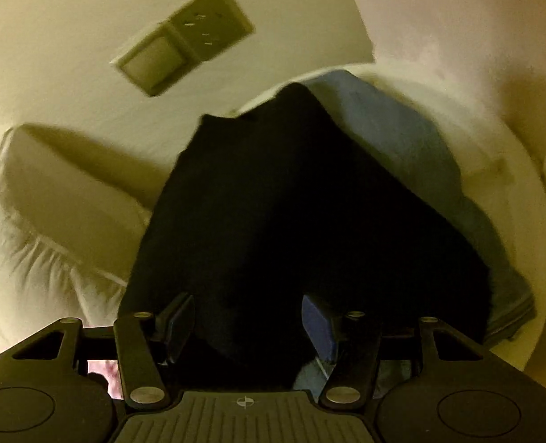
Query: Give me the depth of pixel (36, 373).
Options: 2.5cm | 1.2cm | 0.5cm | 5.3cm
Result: 5.3cm
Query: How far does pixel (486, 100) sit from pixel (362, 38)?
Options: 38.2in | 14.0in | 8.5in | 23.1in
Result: 8.5in
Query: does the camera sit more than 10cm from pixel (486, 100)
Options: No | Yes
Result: Yes
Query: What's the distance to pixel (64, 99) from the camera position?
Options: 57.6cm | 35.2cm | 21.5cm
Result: 35.2cm
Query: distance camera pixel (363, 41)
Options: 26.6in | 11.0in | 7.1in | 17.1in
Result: 17.1in
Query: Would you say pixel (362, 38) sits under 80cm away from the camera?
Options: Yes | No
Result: Yes
